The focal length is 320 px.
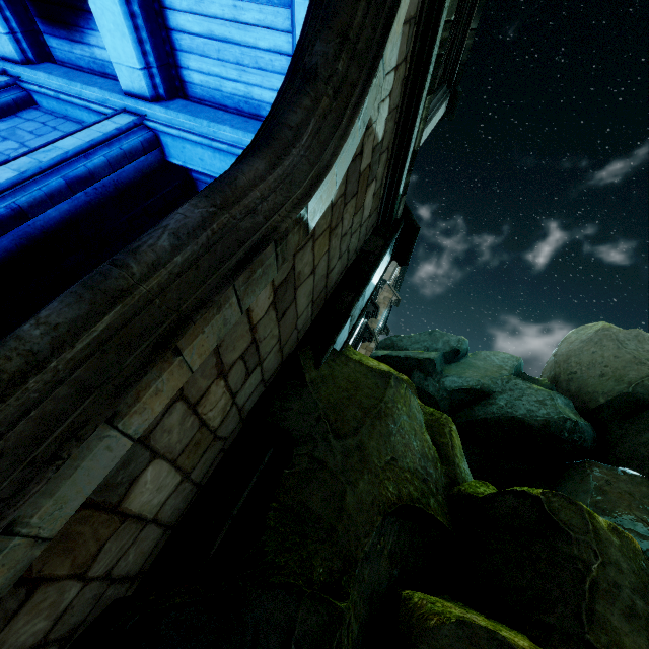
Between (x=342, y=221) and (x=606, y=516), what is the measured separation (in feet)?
37.6

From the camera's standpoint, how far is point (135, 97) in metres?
5.34

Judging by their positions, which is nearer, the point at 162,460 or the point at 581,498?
the point at 162,460

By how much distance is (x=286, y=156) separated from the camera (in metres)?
2.17

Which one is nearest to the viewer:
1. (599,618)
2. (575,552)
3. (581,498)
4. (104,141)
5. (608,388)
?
(599,618)

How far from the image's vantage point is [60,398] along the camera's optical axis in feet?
4.08

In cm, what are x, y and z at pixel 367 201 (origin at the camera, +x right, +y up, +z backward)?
(53, 151, -399)

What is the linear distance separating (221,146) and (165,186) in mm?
1661

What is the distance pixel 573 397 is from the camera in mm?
11992

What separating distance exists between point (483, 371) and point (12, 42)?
16.2 metres

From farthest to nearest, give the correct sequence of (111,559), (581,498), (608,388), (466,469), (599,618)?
(608,388) → (581,498) → (466,469) → (599,618) → (111,559)

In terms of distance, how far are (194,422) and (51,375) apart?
1.09 metres

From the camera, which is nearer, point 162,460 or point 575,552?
point 162,460

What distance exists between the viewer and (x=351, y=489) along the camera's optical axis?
8.41 ft

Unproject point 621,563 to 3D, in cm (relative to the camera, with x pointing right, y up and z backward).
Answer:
(221, -178, -241)

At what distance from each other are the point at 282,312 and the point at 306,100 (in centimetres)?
160

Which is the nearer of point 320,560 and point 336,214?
point 320,560

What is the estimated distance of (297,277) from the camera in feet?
9.53

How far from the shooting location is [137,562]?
2240mm

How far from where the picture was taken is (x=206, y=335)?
5.80 feet

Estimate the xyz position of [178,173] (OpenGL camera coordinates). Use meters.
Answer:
(-2.72, 2.81, -6.05)

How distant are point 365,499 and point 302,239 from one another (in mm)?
2079

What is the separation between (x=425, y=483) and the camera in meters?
3.37
